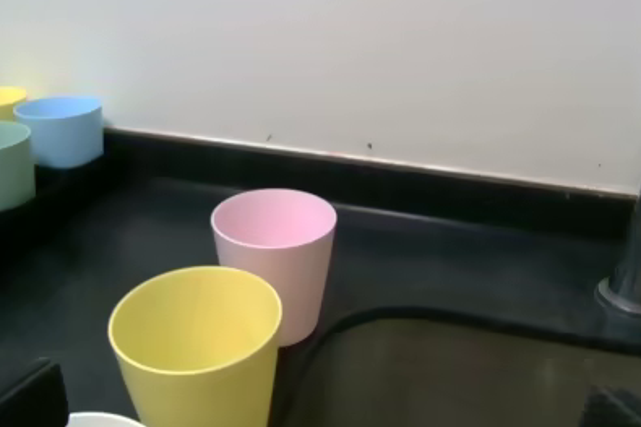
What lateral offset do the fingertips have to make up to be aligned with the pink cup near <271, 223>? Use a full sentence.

To line the gripper up with the pink cup near <271, 223>, it needs to move 3.9 centimetres to the left.

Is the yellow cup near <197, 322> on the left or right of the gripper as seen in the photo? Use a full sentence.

Relative to my fingers, the yellow cup near <197, 322> is on my left.

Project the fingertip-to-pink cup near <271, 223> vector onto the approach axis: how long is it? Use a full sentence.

Along the tool axis, the pink cup near <271, 223> sits beyond the tool tip by 24.2 centimetres.

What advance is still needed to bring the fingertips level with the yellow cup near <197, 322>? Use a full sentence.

The axial distance from the jaws to the yellow cup near <197, 322> is 14.9 centimetres.

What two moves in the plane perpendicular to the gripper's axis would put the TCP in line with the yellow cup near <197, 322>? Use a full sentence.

The in-plane displacement from the gripper axis to the yellow cup near <197, 322> amounts to 7.0 centimetres to the left and 11.2 centimetres down.

